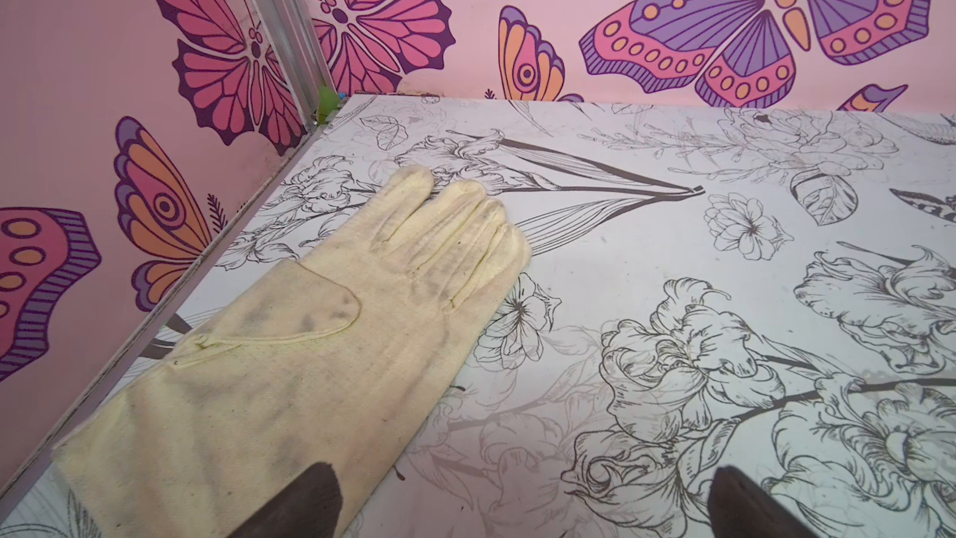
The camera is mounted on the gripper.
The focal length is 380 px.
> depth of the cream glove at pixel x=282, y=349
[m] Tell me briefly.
0.20 m or so.
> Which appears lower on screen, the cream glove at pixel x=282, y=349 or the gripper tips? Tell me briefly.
The gripper tips are lower in the shot.
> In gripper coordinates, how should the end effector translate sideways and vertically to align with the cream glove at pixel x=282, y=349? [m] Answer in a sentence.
It's 0.13 m to the left and 0.04 m down.
